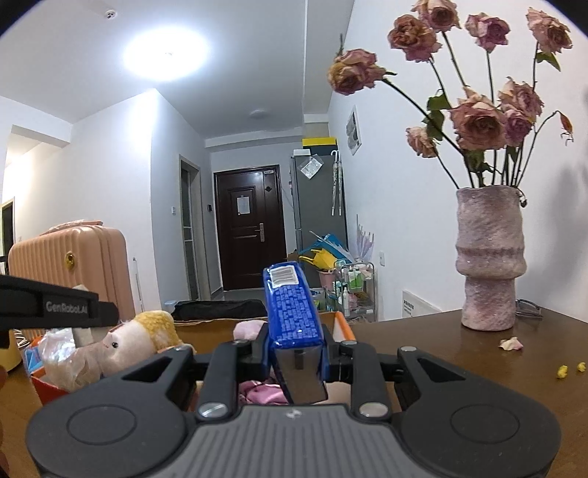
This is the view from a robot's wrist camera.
For this image, determine the depth of the spot at (327, 93).
A. 2760 millimetres
B. 5681 millimetres
Answer: A.
depth from camera for the blue tissue pack located at (292, 313)
A. 124 millimetres
B. 437 millimetres
C. 66 millimetres
D. 232 millimetres
Answer: A.
Can you tell how much farther the camera is from the pink-purple plush located at (248, 329) than from the spot at (93, 310)?
A. 77 millimetres
B. 167 millimetres
C. 781 millimetres
D. 361 millimetres
Answer: B.
How far away from the viewer does the spot at (76, 366) sit?
A. 710 millimetres
B. 158 millimetres
C. 335 millimetres
Answer: B.
What is the distance between the camera and the spot at (257, 118)?
A. 3693 millimetres
B. 1715 millimetres
C. 7953 millimetres
D. 17129 millimetres
Answer: A.
How far does the camera sit from the spot at (301, 297)?
A. 216 millimetres
B. 134 millimetres
Answer: B.
Which one is more in the foreground, the spot at (71, 213) or the spot at (226, 94)?
A. the spot at (226, 94)
B. the spot at (71, 213)
Answer: B.
